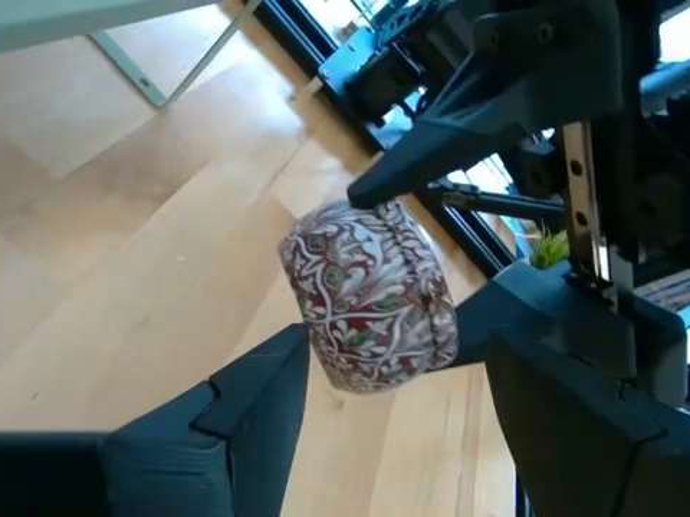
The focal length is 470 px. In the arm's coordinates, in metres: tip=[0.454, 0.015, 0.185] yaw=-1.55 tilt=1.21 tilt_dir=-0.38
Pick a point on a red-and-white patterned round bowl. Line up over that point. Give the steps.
Red-and-white patterned round bowl: at (371, 293)
Where the gripper would land: (87, 486)
Offset right in the image ≈ 0.000 m
Offset up in the image ≈ 0.019 m
Image right, in the arm's axes = (cos(yaw), sin(yaw)) = (cos(-1.55), sin(-1.55)) = (0.021, -1.000)
Image up, in the arm's axes = (-sin(yaw), cos(yaw)) = (1.000, 0.021)
Move = offset right × image right + offset up × image up = 0.000 × (0.021, -1.000) + 0.019 × (1.000, 0.021) = (0.019, 0.000) m
New position = tip + move = (0.454, 0.015) + (0.019, 0.000) = (0.473, 0.015) m
Distance to move = √(0.019² + 0.000²) = 0.019 m
Lined up before the move (within 0.02 m)? 0.019 < 0.02, so yes
